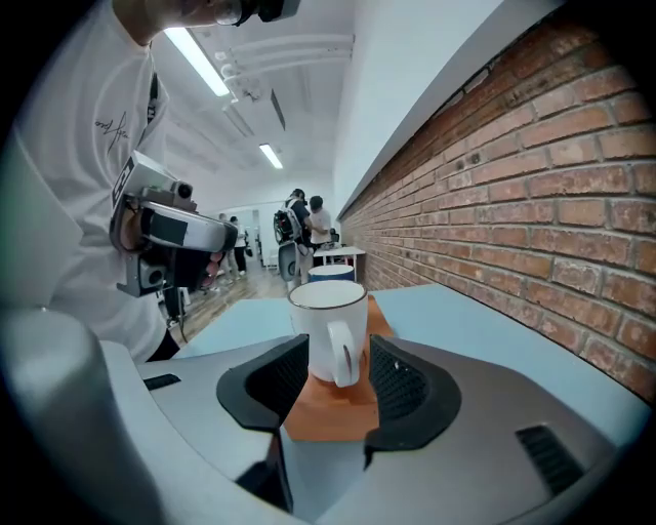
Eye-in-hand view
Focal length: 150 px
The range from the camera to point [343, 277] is 0.7 ft.
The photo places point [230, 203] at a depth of 12.2 ft.
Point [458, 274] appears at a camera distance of 1.5 ft.
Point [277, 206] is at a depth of 12.9 ft.
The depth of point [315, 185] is 13.1 ft.
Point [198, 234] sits 0.3 ft from the camera.
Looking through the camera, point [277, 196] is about 12.8 ft away.
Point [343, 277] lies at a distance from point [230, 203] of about 15.9 ft.
